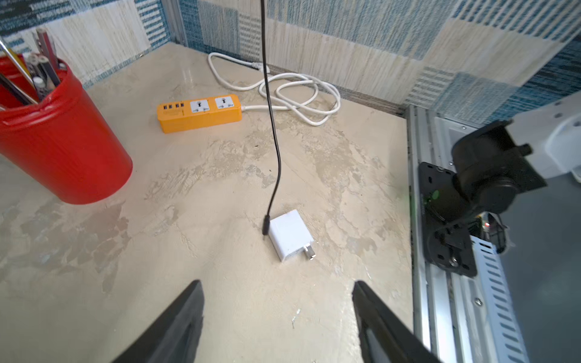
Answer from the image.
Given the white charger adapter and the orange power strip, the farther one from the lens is the orange power strip.
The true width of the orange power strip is 55 mm.
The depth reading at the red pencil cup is 229 mm.
